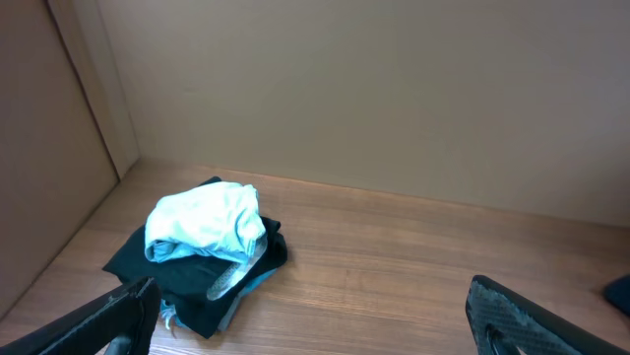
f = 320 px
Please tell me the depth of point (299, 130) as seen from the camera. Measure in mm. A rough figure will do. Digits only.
823
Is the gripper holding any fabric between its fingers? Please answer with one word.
No
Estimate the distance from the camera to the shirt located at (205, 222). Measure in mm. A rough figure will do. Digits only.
587
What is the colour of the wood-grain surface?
Brown
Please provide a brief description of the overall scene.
A small heap of crumpled fabric, with a pale light blue piece lying on top of black cloth, rests on a brown wood-grain surface in front of a plain beige wall. Two dark gripper fingers extend into view from the lower left and lower right, and part of another dark item is visible at the right edge. A brownish vertical panel stands along the left side.
